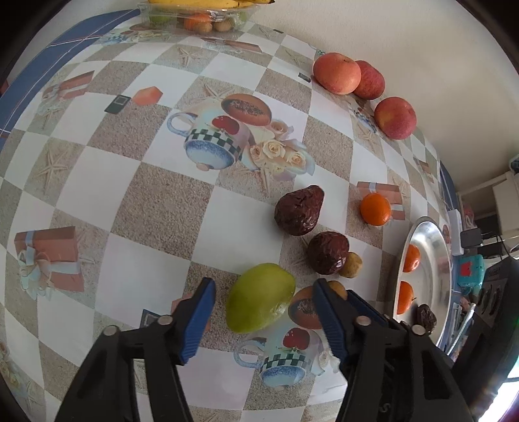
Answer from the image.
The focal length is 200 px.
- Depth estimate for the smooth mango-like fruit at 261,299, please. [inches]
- Looks like 4.3 inches.
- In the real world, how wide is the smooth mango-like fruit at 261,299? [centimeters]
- About 3.5 centimeters across.
